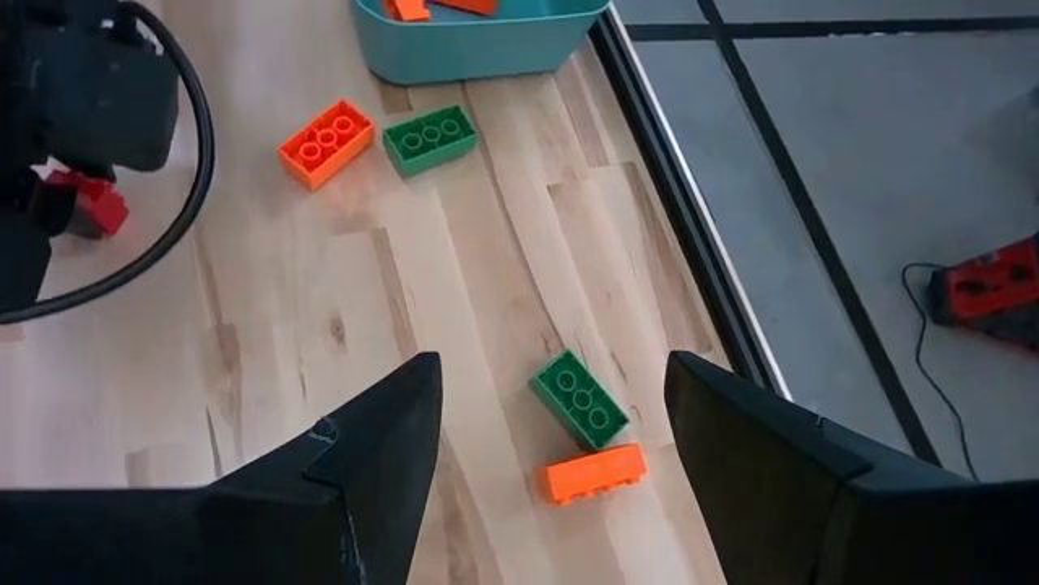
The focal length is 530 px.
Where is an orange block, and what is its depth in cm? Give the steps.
Location: (596, 473)
Edges: (543, 488), (644, 460)
Size in pixels = √((644 - 543)² + (488 - 460)²) = 105 px
Real size ≈ 6.8 cm
Distance = focal length × real size / size in pixels = 530 × 6.8 / 105 = 34.3 cm
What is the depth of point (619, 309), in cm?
40.5
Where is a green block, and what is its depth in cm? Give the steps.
Location: (580, 400)
Edges: (546, 364), (611, 438)
Size in pixels = √((611 - 546)² + (438 - 364)²) = 98 px
Real size ≈ 6.5 cm
Distance = focal length × real size / size in pixels = 530 × 6.5 / 98 = 35.2 cm
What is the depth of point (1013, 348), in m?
1.622
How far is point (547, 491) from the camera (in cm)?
32.5
